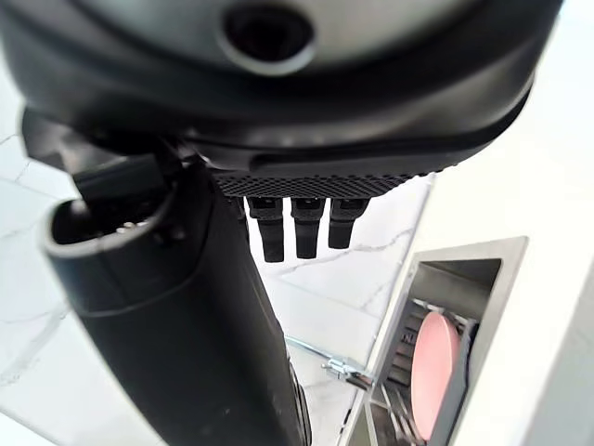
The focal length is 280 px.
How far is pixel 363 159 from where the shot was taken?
0.067 m

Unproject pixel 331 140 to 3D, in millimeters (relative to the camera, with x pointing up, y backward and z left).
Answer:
(20, -60, -8)

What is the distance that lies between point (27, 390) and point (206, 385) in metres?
0.864

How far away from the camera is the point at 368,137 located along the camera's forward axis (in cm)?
6.1

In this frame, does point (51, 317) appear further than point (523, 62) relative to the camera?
Yes

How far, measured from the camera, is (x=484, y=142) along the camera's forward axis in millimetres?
65

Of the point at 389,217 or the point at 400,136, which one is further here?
the point at 389,217

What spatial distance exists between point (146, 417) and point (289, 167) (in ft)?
0.224

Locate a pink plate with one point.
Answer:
[431,361]

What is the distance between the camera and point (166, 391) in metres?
0.063

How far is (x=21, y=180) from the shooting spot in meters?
0.640

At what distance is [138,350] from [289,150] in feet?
0.172

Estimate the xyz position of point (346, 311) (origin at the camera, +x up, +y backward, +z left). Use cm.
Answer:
(-18.0, -64.0, -11.5)

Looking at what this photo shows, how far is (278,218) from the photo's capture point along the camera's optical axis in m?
0.164

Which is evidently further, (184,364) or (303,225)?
(303,225)

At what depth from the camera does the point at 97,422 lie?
0.620 meters

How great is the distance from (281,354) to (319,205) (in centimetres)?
8.3

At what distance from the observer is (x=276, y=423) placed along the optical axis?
0.285 feet
